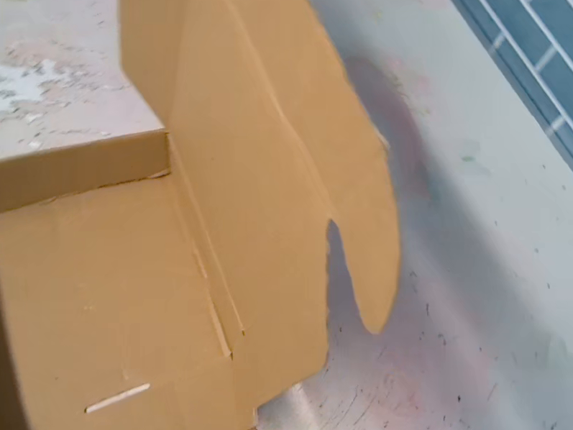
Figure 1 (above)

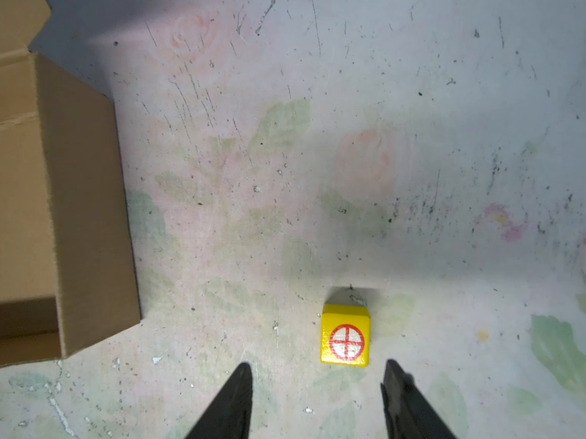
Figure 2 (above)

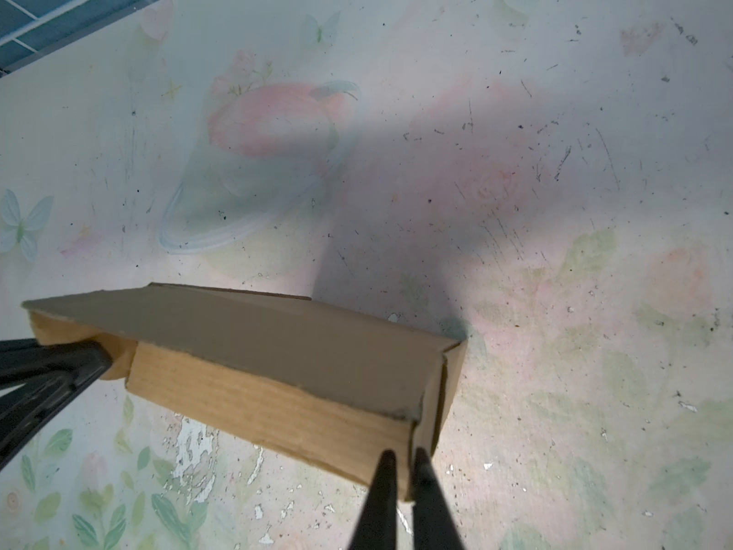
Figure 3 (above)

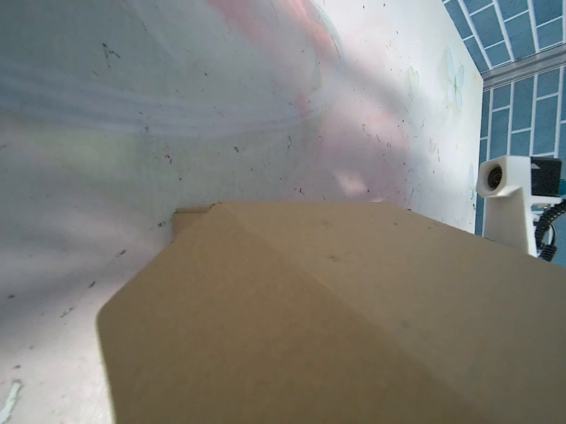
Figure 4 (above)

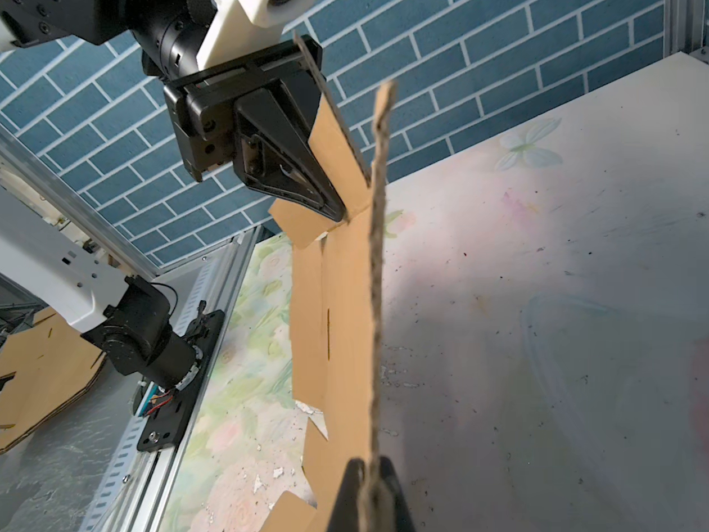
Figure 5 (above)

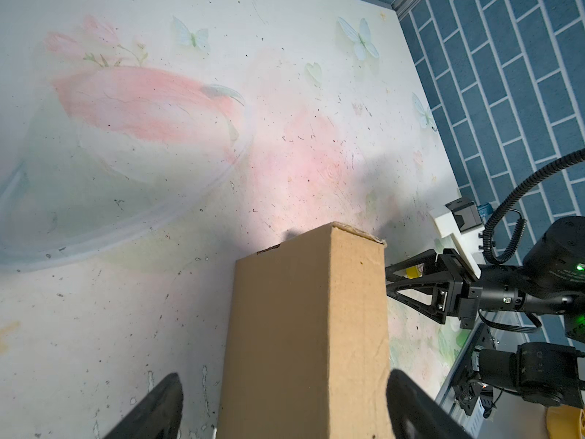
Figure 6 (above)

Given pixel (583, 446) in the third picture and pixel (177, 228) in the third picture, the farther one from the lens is pixel (177, 228) in the third picture.
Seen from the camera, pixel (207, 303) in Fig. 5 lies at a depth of 660 millimetres.
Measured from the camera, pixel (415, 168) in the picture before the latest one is 678 millimetres away.
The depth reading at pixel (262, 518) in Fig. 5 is 360 millimetres.
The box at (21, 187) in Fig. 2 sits 212 millimetres from the camera.
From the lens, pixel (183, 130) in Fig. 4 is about 143 millimetres away.
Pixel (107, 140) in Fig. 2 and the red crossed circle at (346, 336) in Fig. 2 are 203 millimetres apart.
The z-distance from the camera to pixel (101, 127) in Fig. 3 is 444 millimetres.
